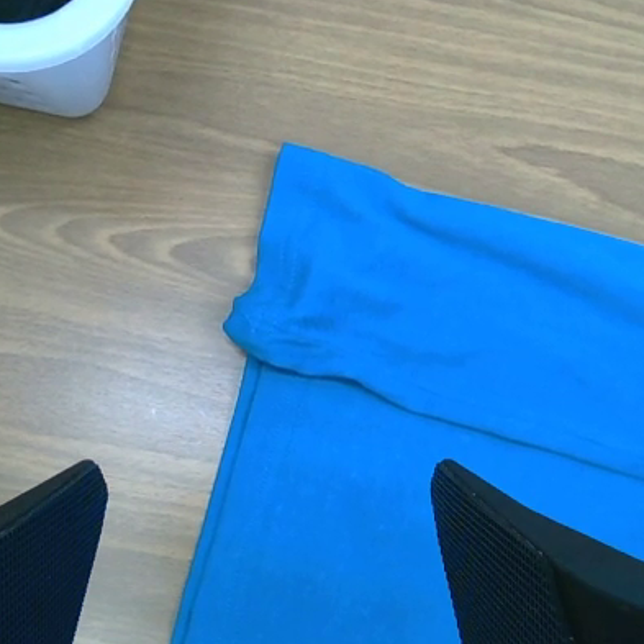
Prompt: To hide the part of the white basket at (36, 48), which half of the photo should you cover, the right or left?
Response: left

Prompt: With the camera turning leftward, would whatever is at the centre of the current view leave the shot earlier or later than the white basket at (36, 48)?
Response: earlier

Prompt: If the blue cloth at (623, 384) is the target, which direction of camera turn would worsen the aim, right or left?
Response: left

